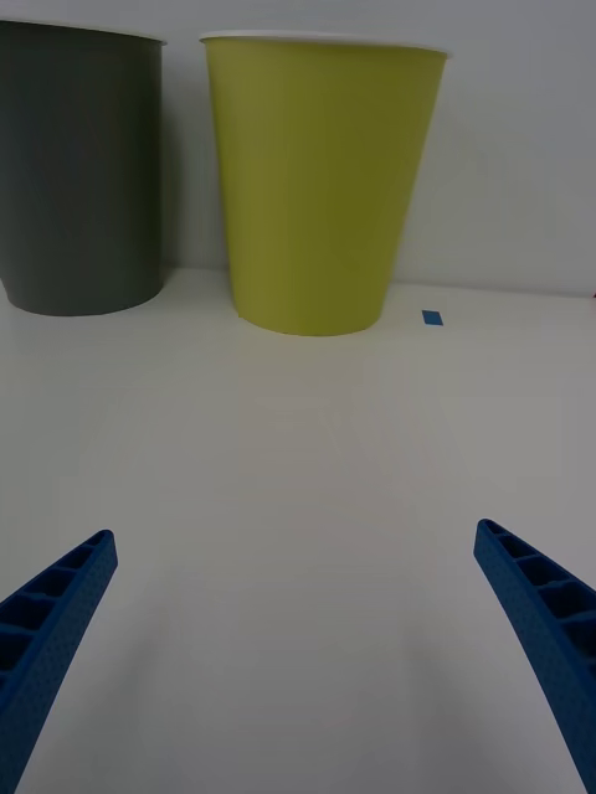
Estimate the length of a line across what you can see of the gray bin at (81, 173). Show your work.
True size ≈ 22.8 cm
Opposite edges: (81, 29), (81, 315)
Size in the image = 315 − 29 = 286 px
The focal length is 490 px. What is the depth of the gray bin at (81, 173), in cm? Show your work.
Distance from the camera = focal length × true size / size in the image = 490 × 22.8 / 286 = 39.1 cm
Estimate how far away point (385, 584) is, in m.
0.231
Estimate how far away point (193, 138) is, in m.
0.526
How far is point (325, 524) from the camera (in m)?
0.262
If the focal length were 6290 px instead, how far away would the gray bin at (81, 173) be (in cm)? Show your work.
Distance from the camera = focal length × true size / size in the image = 6290 × 22.8 / 286 = 501.4 cm
